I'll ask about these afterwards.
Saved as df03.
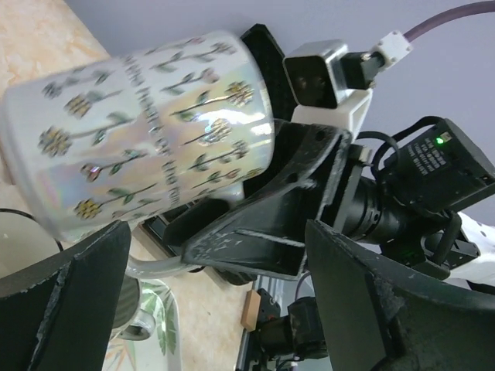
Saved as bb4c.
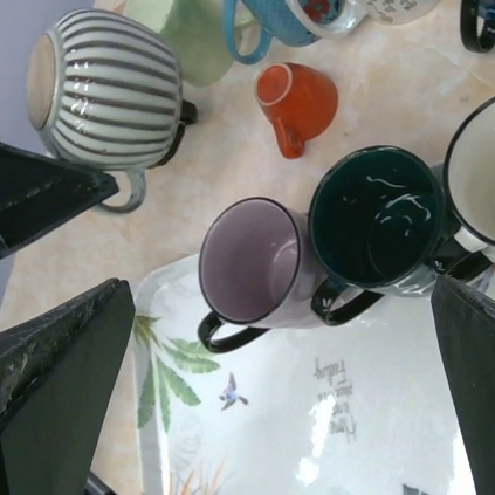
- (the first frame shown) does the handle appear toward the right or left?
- left
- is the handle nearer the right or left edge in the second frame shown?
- right
